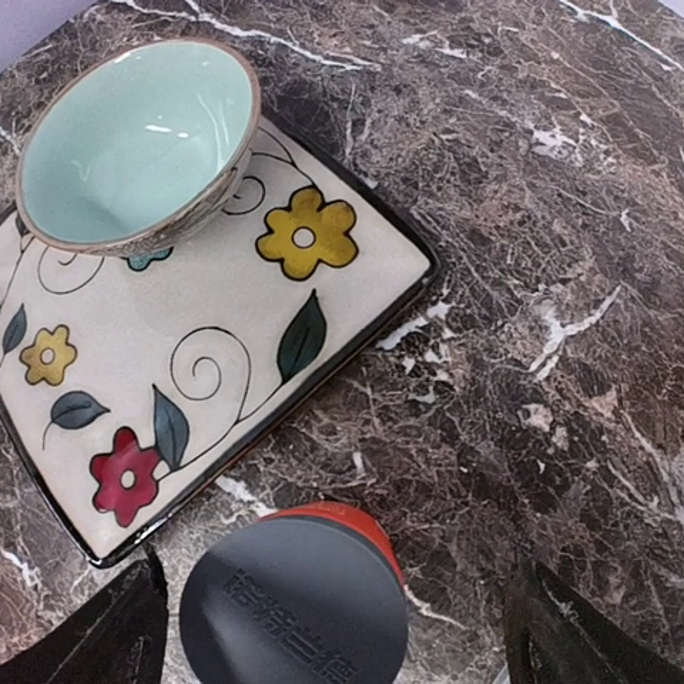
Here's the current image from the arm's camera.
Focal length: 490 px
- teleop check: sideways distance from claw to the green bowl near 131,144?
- left: 10.3cm
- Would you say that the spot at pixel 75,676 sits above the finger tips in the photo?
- no
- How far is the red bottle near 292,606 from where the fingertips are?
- 0.9cm
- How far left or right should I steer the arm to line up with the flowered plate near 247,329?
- left: 4.0cm
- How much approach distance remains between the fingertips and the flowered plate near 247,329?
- 13.6cm
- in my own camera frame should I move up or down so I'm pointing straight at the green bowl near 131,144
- up
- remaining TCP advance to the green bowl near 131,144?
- 18.0cm
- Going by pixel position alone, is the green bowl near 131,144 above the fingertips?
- yes
